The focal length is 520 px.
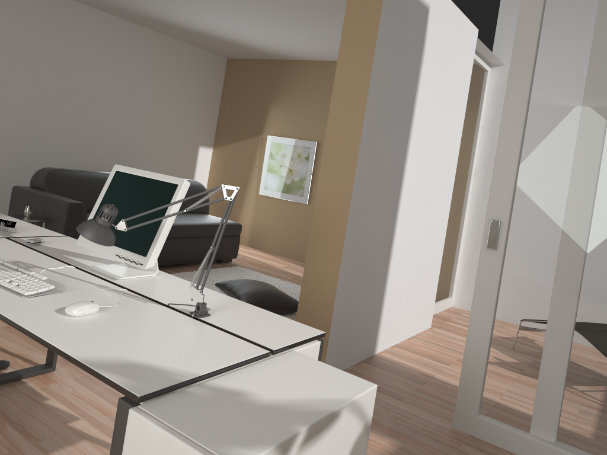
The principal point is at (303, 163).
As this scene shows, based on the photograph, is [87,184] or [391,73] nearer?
[391,73]

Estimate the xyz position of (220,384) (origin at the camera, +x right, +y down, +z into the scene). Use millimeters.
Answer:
(-211, 564, 1329)

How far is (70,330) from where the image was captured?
1472 mm

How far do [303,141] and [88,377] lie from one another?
4.50m

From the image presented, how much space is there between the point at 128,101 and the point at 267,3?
8.70 feet

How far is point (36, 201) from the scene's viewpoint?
4476mm

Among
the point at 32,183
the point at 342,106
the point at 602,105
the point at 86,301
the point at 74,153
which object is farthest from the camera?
the point at 74,153

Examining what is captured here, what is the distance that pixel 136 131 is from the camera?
260 inches

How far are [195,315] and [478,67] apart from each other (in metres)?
4.39

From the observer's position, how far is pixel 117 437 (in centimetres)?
119

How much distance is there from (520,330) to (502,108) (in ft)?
10.9

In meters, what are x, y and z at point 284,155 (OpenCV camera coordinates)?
(-0.26, -0.10, 6.97)

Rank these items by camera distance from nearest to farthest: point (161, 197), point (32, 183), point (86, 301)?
point (86, 301), point (161, 197), point (32, 183)

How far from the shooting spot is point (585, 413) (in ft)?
8.09

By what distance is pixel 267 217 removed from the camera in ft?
23.2

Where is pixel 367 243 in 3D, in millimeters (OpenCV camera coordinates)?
(417, 520, 3382)

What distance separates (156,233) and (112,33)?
4777mm

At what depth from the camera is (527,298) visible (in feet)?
8.69

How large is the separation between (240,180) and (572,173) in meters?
5.31

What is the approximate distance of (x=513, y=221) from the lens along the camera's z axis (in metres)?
2.72

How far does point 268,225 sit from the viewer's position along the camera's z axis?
278 inches

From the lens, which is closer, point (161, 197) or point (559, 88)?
point (161, 197)

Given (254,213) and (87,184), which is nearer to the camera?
(87,184)
